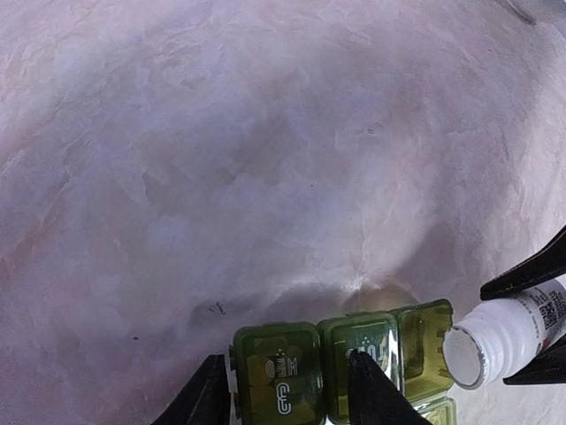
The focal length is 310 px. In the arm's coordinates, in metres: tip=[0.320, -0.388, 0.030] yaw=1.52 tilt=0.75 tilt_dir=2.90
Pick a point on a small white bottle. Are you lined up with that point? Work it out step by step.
Small white bottle: at (506, 331)
Going straight down, the gripper lands at: (287, 367)
Offset right in the picture ~ 0.070 m
Offset up in the picture ~ 0.006 m
Picture right, in the arm's axes = (cos(yaw), sin(yaw)) = (cos(1.52), sin(1.52)) = (0.051, 0.999)
Picture up, in the arm's axes = (-sin(yaw), cos(yaw)) = (-0.999, 0.051)
Move = offset right * picture right + offset up * picture up = 0.070 * (0.051, 0.999) + 0.006 * (-0.999, 0.051) = (-0.002, 0.070) m
Target = tip + move = (0.320, -0.388) + (-0.002, 0.070) = (0.318, -0.318) m
Distance to move = sqrt((-0.002)**2 + 0.070**2) = 0.070 m
Lined up (within 0.02 m)? 0.070 >= 0.02, so no
